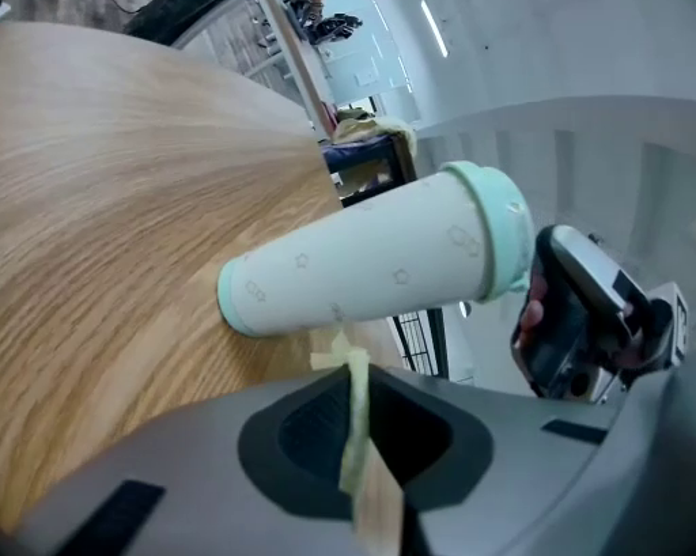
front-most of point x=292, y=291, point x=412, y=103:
point x=292, y=291
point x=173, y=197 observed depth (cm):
10.5
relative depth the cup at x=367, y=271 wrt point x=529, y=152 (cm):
-219.2
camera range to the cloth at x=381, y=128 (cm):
58.0
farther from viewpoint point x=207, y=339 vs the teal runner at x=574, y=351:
can't see any teal runner
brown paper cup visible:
no
